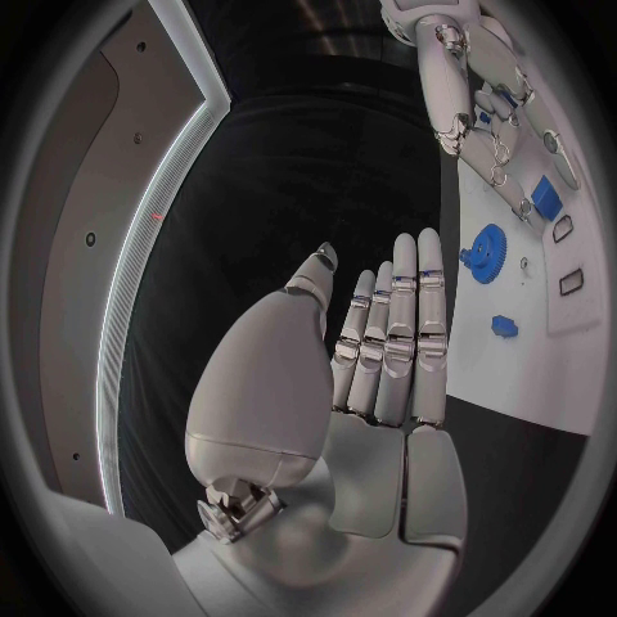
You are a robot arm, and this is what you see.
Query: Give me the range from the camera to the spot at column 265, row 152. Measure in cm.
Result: About 85.0cm.
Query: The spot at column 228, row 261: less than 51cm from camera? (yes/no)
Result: No.
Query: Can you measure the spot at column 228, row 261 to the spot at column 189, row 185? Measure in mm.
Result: About 762mm.
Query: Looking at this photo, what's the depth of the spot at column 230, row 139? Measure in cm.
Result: About 96.5cm.
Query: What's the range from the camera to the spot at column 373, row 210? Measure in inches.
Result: About 26.0in.
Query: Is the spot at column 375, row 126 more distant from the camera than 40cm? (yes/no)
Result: Yes.
